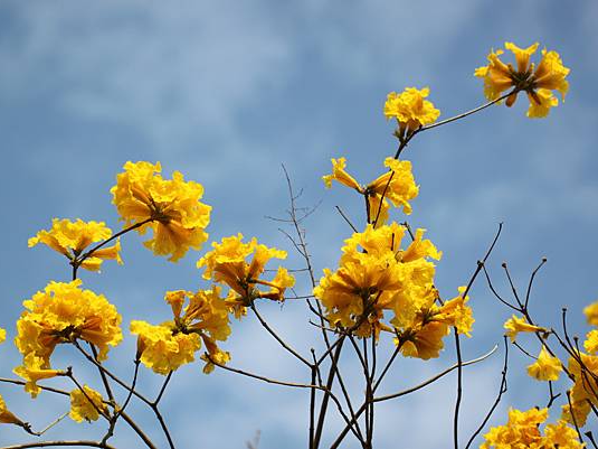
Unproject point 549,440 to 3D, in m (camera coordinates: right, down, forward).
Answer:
(1.44, 1.24, 3.94)

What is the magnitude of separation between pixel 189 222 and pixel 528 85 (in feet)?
9.51

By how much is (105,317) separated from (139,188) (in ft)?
2.07

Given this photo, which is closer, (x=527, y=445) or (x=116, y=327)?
(x=116, y=327)

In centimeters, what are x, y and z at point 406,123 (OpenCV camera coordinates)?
(69, -64, 438)

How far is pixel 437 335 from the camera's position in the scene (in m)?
3.43

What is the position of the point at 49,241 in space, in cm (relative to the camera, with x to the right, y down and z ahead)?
(-130, 9, 361)

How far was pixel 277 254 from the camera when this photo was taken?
340cm

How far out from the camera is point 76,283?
3.29m

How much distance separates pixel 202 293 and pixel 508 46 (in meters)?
2.98

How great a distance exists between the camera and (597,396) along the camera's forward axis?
372 cm

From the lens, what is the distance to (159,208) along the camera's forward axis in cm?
338

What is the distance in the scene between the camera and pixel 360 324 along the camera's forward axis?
2.98m

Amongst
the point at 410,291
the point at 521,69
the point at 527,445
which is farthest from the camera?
the point at 521,69

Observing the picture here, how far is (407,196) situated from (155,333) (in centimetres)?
167

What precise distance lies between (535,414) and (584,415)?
0.31 m

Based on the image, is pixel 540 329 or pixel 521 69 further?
pixel 521 69

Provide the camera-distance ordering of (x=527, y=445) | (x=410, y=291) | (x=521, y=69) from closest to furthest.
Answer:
(x=410, y=291)
(x=527, y=445)
(x=521, y=69)

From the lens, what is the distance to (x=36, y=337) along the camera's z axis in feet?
10.5

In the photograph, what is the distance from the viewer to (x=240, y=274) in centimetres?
336

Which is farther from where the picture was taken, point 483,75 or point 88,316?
point 483,75

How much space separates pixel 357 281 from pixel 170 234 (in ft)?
3.47

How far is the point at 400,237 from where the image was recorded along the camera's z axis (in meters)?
3.08
